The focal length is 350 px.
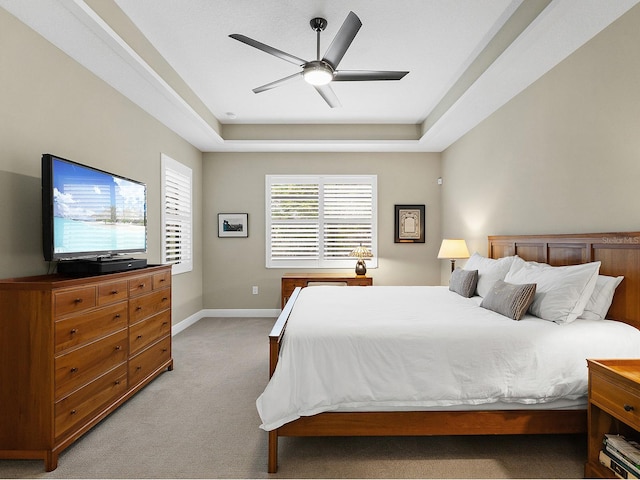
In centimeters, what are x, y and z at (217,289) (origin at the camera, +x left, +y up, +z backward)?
(167, -81, -569)

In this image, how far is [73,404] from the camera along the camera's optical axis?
2.10 m

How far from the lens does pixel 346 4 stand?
263 centimetres

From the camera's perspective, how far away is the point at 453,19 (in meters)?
2.79

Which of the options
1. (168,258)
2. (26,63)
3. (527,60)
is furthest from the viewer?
(168,258)

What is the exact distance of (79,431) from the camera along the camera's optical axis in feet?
7.01

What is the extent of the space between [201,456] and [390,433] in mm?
1123

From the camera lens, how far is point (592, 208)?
249cm

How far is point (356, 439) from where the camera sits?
7.28 ft

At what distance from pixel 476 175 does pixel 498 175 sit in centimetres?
55

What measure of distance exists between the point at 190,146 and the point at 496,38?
4.11 metres

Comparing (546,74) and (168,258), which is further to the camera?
(168,258)

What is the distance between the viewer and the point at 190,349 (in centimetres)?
407

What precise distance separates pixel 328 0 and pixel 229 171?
3512 millimetres

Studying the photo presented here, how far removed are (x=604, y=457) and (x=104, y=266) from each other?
317 centimetres

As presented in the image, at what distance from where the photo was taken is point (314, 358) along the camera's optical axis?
6.43ft

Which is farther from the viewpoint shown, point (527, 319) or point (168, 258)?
point (168, 258)

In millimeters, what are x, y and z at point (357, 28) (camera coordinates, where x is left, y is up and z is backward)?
(-244, 1376, -2268)

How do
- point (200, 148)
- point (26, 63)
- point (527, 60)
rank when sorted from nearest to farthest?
point (26, 63) → point (527, 60) → point (200, 148)

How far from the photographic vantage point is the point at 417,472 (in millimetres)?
1921

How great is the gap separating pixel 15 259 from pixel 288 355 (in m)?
1.91

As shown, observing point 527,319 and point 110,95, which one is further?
point 110,95

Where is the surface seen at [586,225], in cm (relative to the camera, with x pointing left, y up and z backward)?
(-195, 11, -255)
